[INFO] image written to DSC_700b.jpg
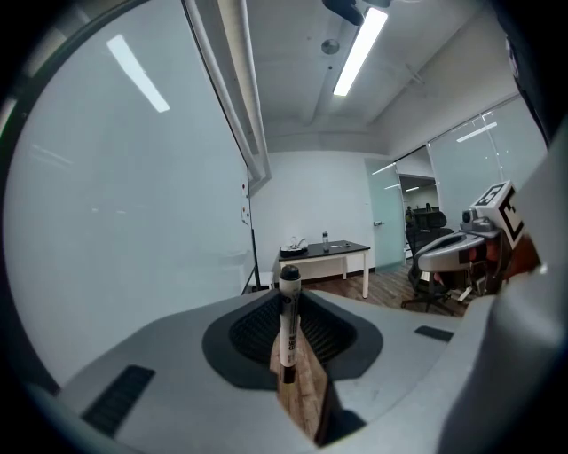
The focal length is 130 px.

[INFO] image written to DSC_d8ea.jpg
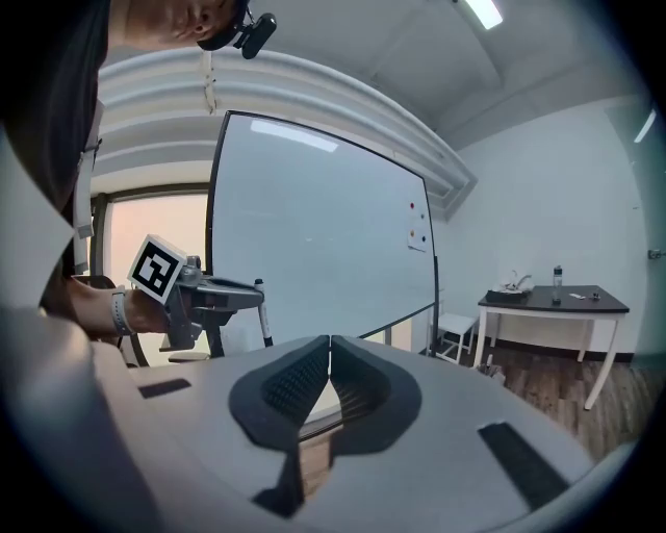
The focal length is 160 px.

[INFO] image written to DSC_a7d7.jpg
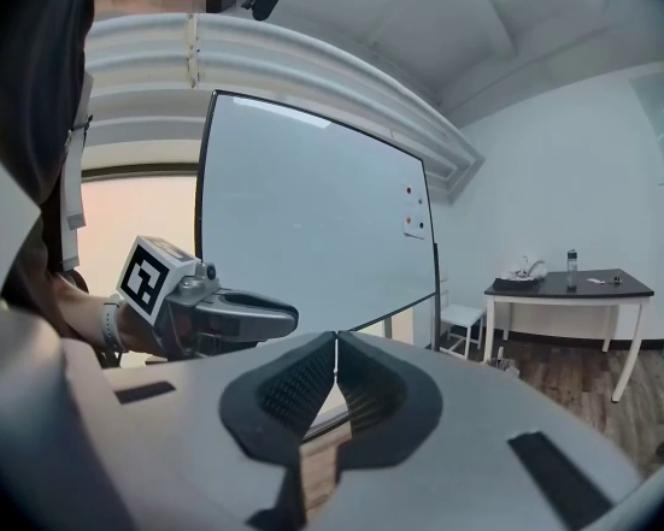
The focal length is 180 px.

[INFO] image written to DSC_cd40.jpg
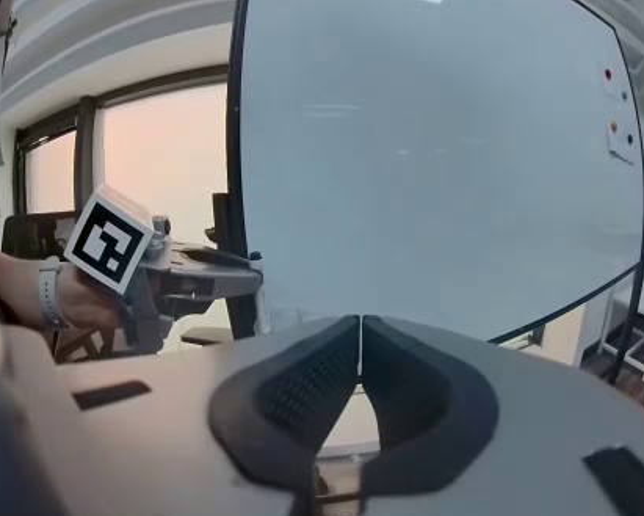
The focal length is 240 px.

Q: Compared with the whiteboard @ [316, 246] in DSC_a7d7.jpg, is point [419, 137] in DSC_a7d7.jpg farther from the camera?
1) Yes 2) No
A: 1
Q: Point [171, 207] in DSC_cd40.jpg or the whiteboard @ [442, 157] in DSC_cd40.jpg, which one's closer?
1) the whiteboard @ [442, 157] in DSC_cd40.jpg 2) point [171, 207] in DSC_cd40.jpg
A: 1
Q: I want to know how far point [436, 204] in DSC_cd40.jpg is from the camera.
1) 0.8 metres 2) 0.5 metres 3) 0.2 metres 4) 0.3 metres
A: 4
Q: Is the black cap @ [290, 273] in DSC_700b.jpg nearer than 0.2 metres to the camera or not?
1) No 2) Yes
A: 2
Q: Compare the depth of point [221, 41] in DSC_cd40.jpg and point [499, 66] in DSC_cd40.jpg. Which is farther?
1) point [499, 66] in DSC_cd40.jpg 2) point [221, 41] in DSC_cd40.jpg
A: 2
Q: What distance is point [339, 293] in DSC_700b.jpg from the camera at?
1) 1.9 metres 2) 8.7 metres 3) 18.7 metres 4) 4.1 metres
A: 1
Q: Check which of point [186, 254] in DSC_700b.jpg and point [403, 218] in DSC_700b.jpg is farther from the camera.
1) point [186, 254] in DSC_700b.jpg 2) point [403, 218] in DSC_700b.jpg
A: 2
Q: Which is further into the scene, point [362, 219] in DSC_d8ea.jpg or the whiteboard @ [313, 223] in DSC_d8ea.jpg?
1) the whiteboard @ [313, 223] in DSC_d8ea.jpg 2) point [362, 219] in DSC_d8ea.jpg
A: 2
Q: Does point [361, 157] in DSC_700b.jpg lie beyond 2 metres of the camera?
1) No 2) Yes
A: 2
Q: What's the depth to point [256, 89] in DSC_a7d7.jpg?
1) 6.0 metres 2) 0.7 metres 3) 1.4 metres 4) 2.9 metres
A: 2
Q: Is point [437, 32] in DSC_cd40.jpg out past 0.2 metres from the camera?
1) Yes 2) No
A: 1
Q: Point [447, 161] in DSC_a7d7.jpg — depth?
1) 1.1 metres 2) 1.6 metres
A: 2
